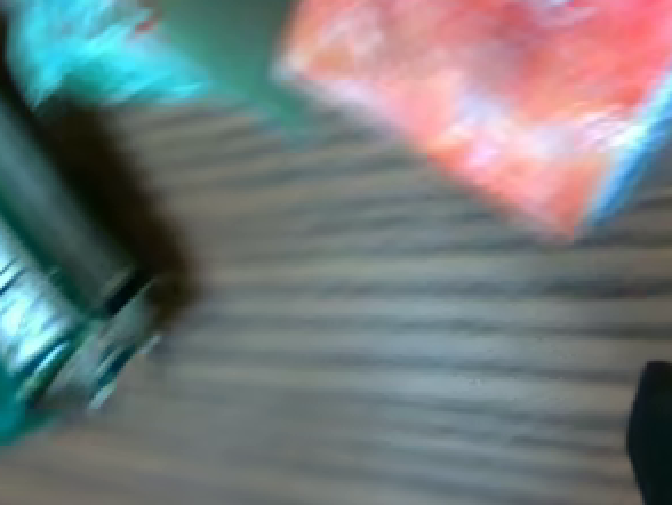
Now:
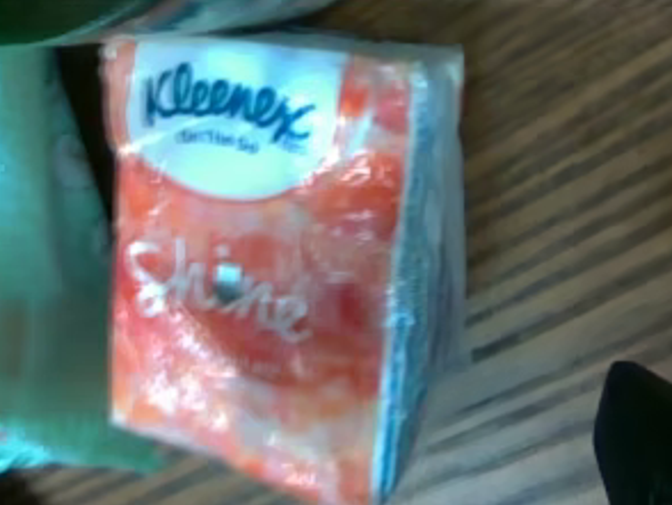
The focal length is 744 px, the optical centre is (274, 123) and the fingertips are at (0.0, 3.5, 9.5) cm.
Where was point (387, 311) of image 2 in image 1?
out of view
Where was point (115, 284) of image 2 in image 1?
out of view
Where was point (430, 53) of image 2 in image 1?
out of view
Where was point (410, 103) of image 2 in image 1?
out of view
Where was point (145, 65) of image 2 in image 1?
out of view
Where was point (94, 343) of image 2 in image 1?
out of view
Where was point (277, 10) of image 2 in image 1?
out of view
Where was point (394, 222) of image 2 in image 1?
out of view
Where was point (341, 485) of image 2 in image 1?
[555, 197]
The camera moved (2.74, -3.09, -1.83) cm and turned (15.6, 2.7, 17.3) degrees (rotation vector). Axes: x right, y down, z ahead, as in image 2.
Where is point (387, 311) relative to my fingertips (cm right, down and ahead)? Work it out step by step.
In image 1: out of view, so can't triangulate
Depth by eye ≈ 10.7 cm
Right of the camera = (x − centre x) × depth / focal length = (387 − 274) × 10.7 / 744 = 1.6 cm
Down from the camera = (y − centre y) × depth / focal length = (311 − 123) × 10.7 / 744 = 2.7 cm
From the fingertips = (right, down, depth) − fingertips = (1.6, 2.7, 10.7) − (0.0, 3.5, 9.5) = (1.6, -0.8, 1.2) cm
Between the fingers? maybe
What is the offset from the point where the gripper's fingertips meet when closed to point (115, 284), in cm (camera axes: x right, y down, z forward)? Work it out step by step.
In image 1: out of view, so can't triangulate
Depth by eye ≈ 12.8 cm
Right of the camera = (x − centre x) × depth / focal length = (115 − 274) × 12.8 / 744 = -2.7 cm
Down from the camera = (y − centre y) × depth / focal length = (284 − 123) × 12.8 / 744 = 2.8 cm
From the fingertips = (right, down, depth) − fingertips = (-2.7, 2.8, 12.8) − (0.0, 3.5, 9.5) = (-2.7, -0.7, 3.3) cm
Between the fingers? no
